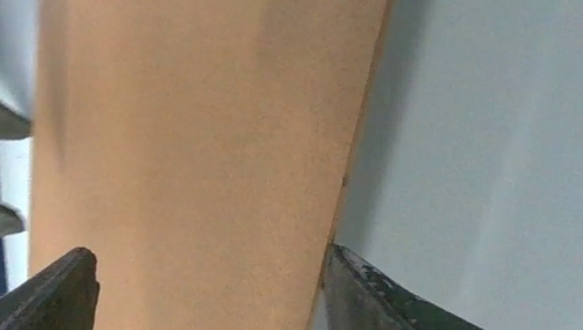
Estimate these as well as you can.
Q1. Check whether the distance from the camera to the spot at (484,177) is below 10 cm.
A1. no

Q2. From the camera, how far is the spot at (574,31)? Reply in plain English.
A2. Close to 20.3 cm.

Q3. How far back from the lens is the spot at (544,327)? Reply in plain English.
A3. It's roughly 22.2 cm from the lens.

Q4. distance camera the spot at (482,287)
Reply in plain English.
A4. Around 23.2 cm.

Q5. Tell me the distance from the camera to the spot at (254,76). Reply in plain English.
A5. It's roughly 22.3 cm from the lens.

